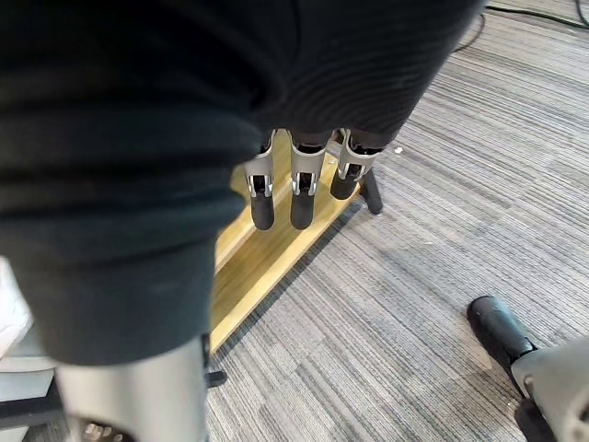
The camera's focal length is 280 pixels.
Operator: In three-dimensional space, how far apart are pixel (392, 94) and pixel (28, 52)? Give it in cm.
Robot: 6.4 centimeters.
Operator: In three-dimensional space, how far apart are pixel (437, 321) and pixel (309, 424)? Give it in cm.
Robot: 30.7 centimeters.
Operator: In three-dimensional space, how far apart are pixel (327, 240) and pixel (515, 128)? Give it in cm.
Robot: 43.1 centimeters.
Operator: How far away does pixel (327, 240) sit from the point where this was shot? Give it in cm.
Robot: 63.2 centimeters.
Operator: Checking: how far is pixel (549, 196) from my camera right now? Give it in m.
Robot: 0.488 meters.
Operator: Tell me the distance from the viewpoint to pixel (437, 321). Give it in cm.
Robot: 49.7 centimeters.
